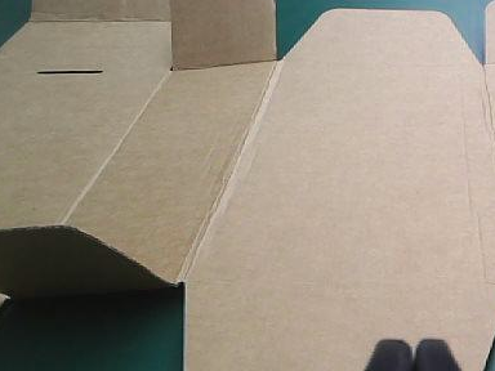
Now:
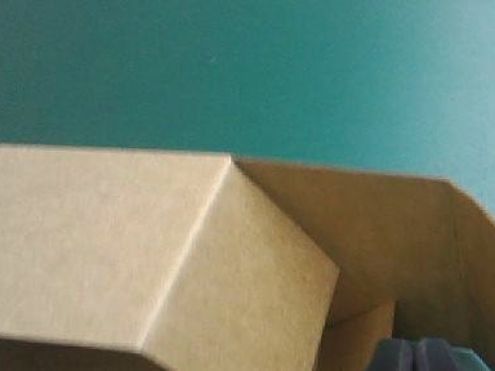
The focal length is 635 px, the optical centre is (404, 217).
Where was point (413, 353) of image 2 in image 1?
on the gripper
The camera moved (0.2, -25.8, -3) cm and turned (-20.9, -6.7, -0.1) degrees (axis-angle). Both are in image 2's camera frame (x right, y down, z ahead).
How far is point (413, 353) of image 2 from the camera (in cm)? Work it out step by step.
Match in image 1: it moves with the camera, so can't triangulate
Depth ≈ 11.1 cm
